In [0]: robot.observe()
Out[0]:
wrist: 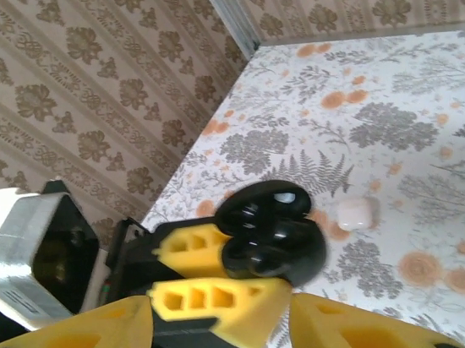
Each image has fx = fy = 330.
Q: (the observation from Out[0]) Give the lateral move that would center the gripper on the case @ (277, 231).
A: Right: 2.7 centimeters.
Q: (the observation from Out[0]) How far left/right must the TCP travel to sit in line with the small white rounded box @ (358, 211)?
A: Right: 18.9 centimeters.
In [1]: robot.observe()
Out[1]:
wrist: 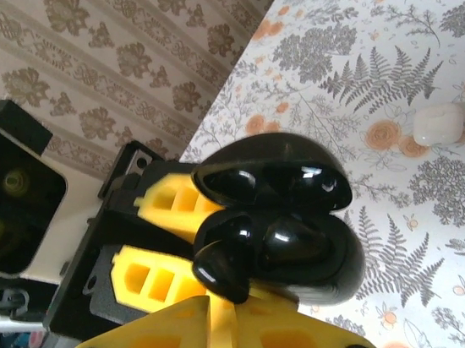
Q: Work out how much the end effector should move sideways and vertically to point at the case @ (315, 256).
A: Right: 2.2 centimeters and up: 2.4 centimeters.
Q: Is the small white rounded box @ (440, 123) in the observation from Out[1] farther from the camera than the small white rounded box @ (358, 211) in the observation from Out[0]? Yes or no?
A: No.
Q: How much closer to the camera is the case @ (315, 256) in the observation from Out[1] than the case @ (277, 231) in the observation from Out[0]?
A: 7.0 centimeters.
